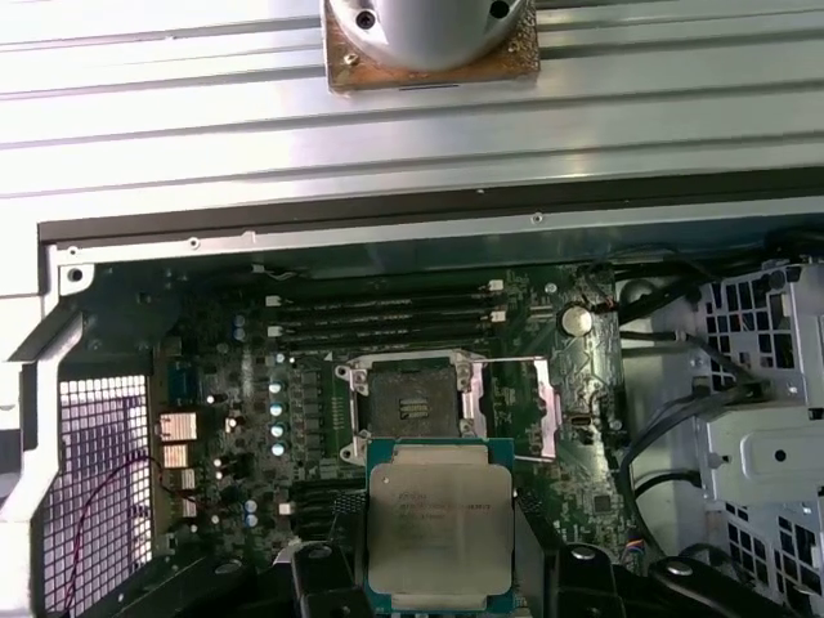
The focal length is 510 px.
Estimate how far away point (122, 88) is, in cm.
38.9
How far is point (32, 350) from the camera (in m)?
0.214
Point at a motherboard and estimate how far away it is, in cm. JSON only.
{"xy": [287, 367], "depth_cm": 34.8}
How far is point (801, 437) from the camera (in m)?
0.259
